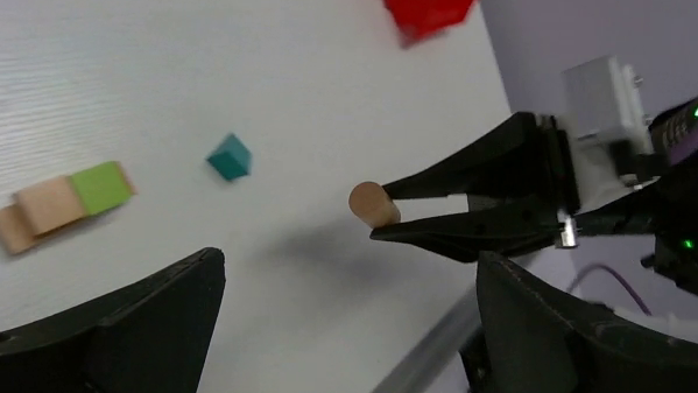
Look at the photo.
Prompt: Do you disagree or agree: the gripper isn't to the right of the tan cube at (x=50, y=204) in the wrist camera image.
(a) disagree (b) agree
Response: (a)

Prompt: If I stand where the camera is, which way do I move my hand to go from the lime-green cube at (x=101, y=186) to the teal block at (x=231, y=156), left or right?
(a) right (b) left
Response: (a)

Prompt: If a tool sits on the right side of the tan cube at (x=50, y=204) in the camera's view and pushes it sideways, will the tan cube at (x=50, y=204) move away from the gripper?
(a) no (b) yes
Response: (b)

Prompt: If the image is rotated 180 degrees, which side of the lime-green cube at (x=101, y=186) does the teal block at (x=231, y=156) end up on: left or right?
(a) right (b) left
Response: (b)

